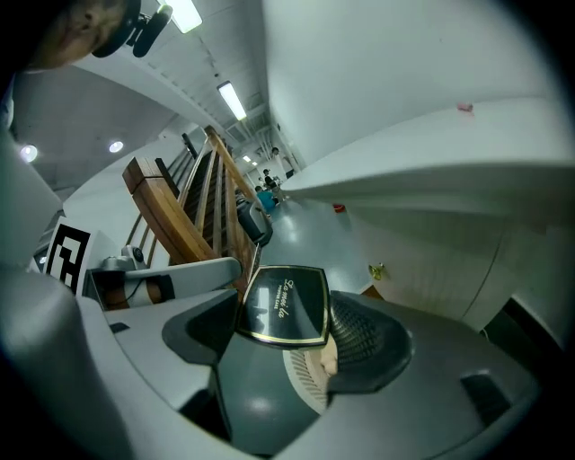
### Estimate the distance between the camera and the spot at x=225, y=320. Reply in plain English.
About 7.0 centimetres.

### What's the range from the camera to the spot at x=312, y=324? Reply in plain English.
Its depth is about 7.3 centimetres.

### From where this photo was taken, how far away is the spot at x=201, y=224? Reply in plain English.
The depth is 83.5 centimetres.

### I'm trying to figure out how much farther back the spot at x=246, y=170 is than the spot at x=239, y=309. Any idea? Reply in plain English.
Roughly 402.1 centimetres farther from the camera.

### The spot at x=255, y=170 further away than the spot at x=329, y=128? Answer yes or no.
yes

